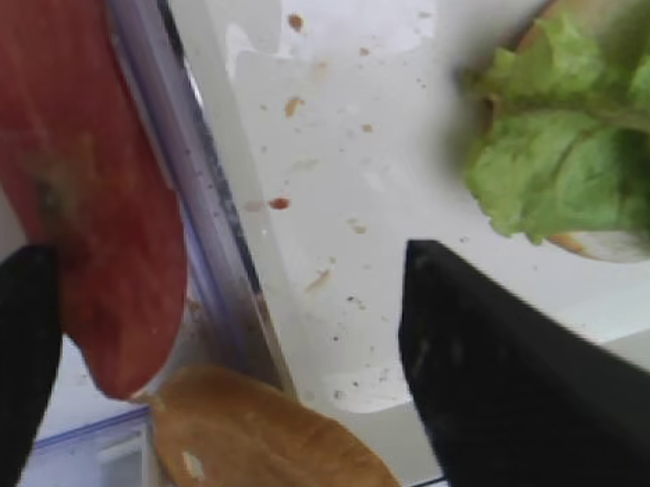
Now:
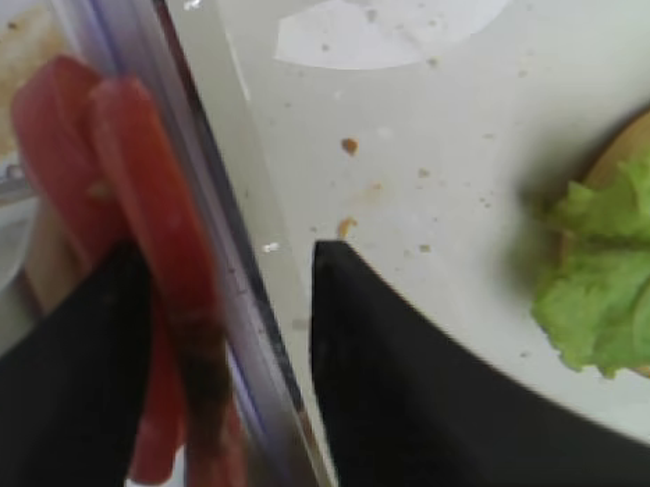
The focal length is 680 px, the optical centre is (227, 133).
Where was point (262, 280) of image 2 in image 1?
[215, 158]
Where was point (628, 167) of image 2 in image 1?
[545, 24]
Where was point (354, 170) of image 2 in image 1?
[300, 48]
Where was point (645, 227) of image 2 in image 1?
[559, 81]
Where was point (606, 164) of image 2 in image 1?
[531, 34]
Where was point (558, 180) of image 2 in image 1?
[488, 55]
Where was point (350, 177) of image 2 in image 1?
[296, 54]
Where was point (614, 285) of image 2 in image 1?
[538, 152]
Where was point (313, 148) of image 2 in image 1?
[261, 23]
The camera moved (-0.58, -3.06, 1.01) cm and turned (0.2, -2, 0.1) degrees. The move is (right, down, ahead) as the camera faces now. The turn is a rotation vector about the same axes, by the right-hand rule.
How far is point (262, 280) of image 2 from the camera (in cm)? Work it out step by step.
In image 1: (215, 158)
Lens distortion: small
Without the rotation = (215, 158) rotated by (-0.2, 2, -0.1) degrees = (239, 160)
Parallax in y = 160 - 280 = -120 px
Pixels from centre = 160 - 133 = 27 px
Depth = (focal length * move down - pixels from centre * move ahead) / parallax = (680 * (-3.06) - 27 * 1.01) / (-120) = (-2080.8 - 27.27) / (-120) = -2108.07 / (-120) = 17.6 cm
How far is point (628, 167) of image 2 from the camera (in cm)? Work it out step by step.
In image 1: (545, 24)
Lens distortion: small
Without the rotation = (545, 24) rotated by (-0.2, 2, -0.1) degrees = (574, 24)
Parallax in y = 24 - 167 = -143 px
Pixels from centre = 24 - 133 = -109 px
Depth = (focal length * move down - pixels from centre * move ahead) / parallax = (680 * (-3.06) - (-109) * 1.01) / (-143) = (-2080.8 - (-110.09)) / (-143) = -1970.71 / (-143) = 13.8 cm
